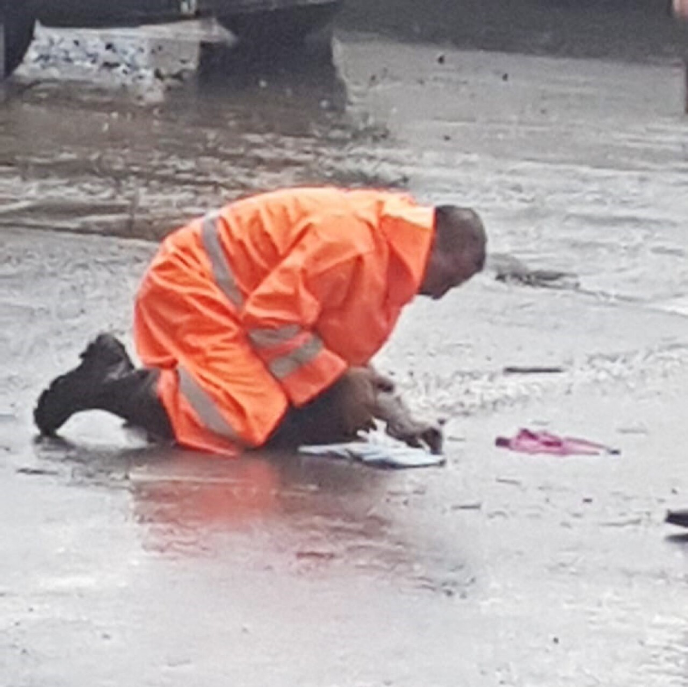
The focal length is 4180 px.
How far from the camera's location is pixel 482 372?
13944 mm

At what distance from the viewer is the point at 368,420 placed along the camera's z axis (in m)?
11.9

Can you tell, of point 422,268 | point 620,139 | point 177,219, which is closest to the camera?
point 422,268

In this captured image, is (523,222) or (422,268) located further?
(523,222)

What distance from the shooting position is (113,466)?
1147 centimetres

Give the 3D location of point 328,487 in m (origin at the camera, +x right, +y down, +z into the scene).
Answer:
(-0.04, 0.39, 11.29)

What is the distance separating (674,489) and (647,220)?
26.8ft

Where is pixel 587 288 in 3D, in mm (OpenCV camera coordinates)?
(977, -220, 16796)

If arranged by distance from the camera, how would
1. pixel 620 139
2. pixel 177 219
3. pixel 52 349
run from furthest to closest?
pixel 620 139 → pixel 177 219 → pixel 52 349

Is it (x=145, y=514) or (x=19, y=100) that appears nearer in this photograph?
(x=145, y=514)

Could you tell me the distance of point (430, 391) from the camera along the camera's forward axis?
13.4m

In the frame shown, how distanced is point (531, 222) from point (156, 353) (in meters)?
7.33

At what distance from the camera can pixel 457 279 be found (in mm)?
11802

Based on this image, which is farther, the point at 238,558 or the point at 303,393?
the point at 303,393

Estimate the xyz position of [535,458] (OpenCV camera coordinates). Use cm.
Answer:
(55, 33, 1199)

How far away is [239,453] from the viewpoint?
11.8 meters

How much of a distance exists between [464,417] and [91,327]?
2227mm

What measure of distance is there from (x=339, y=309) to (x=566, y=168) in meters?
10.6

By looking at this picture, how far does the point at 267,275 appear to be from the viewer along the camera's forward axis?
1181 centimetres

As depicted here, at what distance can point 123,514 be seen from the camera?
10.5 m

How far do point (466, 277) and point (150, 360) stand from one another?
0.97 m

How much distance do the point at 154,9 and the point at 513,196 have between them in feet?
20.7

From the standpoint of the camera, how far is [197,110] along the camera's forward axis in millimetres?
24884
